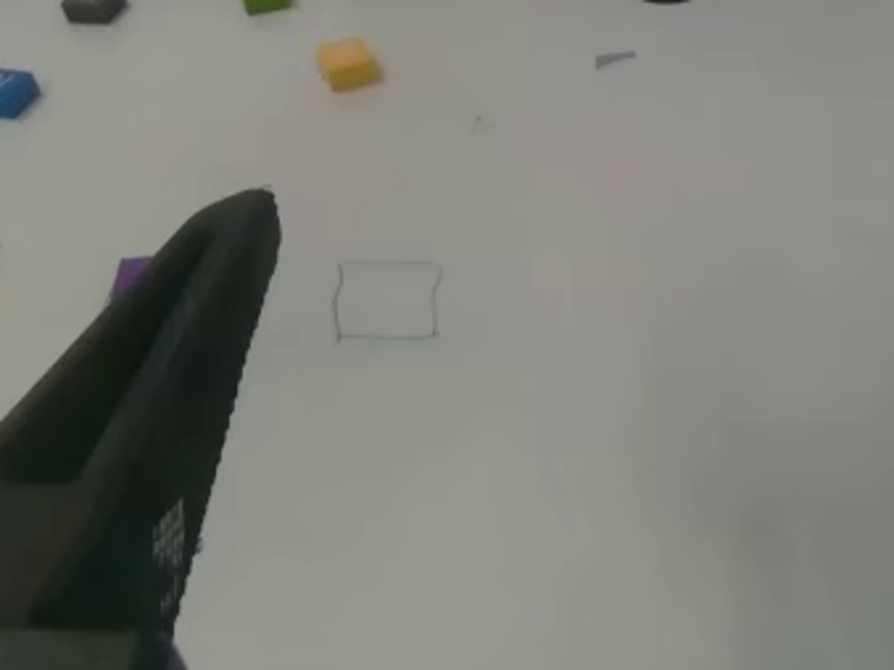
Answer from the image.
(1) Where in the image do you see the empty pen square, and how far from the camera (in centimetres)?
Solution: (391, 302), 40.9 cm
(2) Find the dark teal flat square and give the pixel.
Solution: Not in view.
